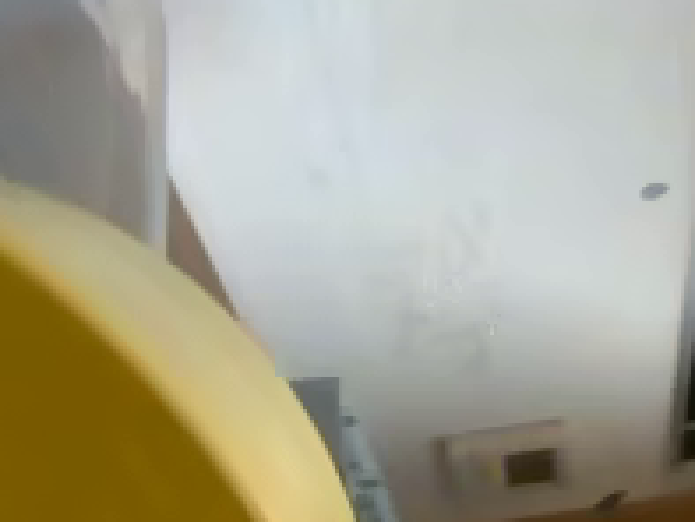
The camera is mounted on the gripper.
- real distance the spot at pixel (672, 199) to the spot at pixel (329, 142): 269 mm
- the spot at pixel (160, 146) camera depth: 347 mm
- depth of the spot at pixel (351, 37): 701 mm
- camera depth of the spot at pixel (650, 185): 837 mm
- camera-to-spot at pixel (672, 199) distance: 854 mm
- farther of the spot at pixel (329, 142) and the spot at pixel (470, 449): the spot at pixel (470, 449)
